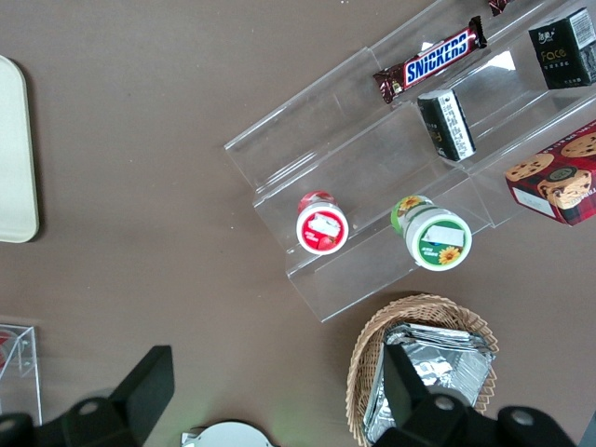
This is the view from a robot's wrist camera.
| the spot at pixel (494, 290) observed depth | 59 cm |
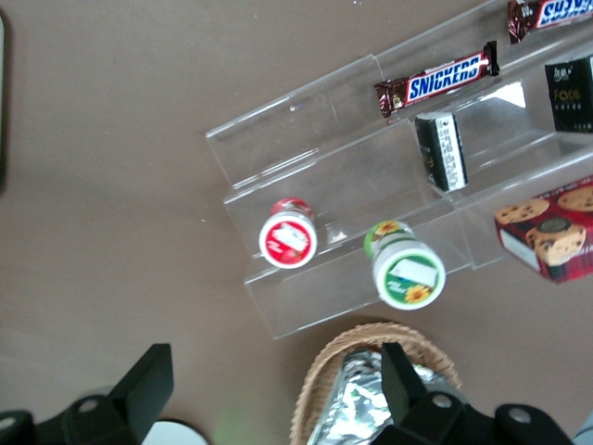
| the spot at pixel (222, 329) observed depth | 57 cm |
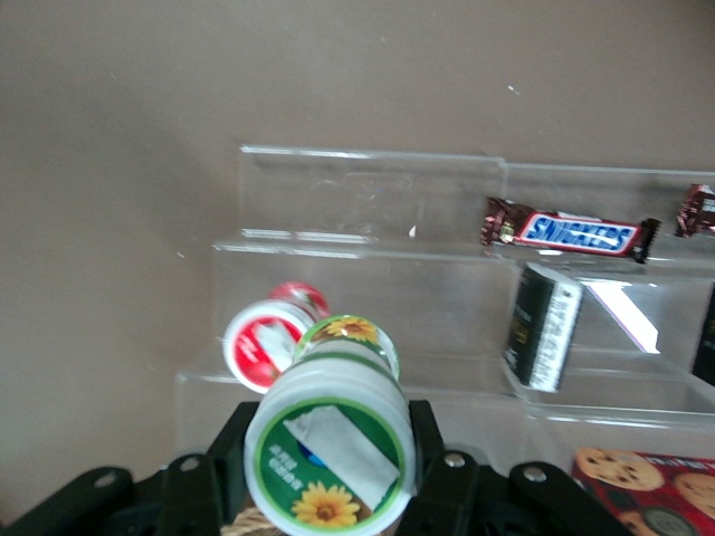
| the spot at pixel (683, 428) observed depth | 27 cm |
